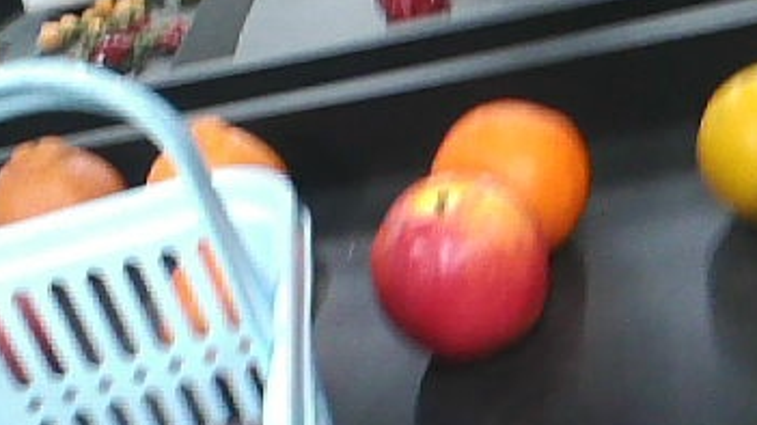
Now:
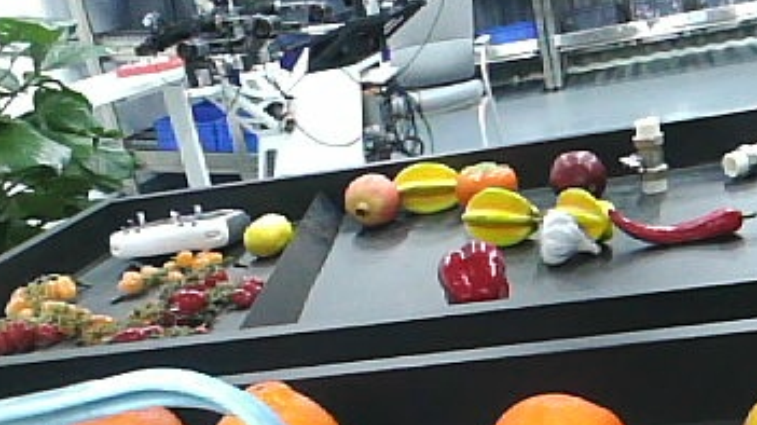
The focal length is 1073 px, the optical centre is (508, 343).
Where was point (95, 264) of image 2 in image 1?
[11, 19]
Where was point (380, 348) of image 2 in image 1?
[317, 79]
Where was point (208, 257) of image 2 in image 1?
[128, 0]
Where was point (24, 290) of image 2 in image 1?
out of view
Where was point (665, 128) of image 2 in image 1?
out of view
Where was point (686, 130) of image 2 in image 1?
out of view
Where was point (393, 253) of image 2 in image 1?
out of view
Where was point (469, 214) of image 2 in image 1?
out of view
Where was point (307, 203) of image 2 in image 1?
out of view
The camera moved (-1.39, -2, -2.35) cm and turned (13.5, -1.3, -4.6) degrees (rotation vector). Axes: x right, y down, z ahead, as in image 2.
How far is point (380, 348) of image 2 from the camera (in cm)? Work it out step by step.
Match in image 1: (317, 79)
Lens distortion: small
With the camera's turn undone = (317, 79) rotated by (-13.5, 1.3, 4.6) degrees = (359, 324)
Disparity in y = 324 - 348 = -24 px
Pixels from centre = 324 - 343 = -19 px
Depth = (focal length × move down - pixels from centre × move ahead) / disparity = (1073 × (-2) - (-19) × (-2.35)) / (-24) = (-2146 - 44.65) / (-24) = -2190.65 / (-24) = 91.3 cm
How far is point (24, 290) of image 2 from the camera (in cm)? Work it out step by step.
Match in image 1: out of view, so can't triangulate
Estimated depth ≈ 139.2 cm
